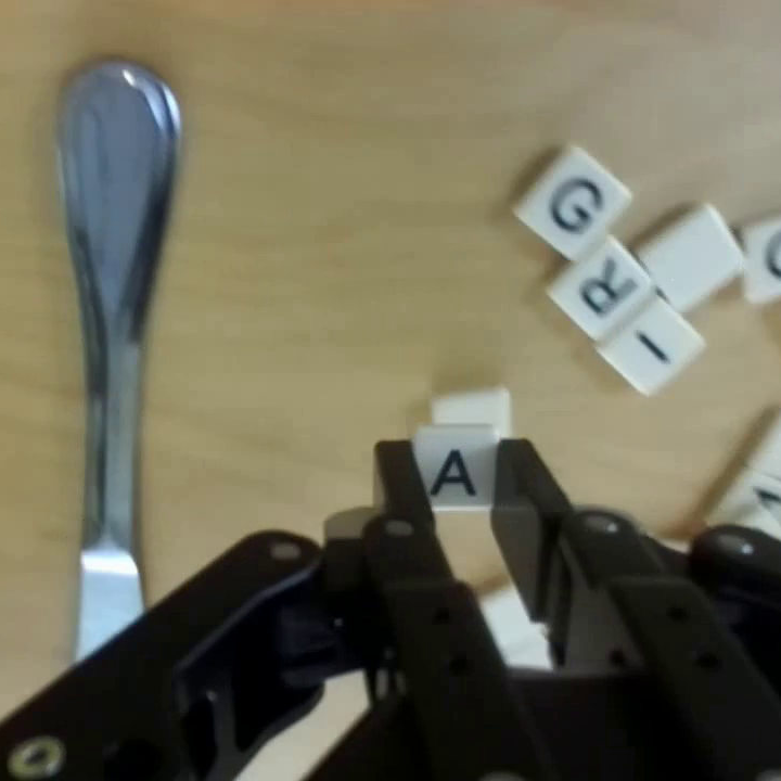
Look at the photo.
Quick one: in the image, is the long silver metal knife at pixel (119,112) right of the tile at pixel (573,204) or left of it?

left

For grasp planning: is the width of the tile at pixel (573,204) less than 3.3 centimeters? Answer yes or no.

yes

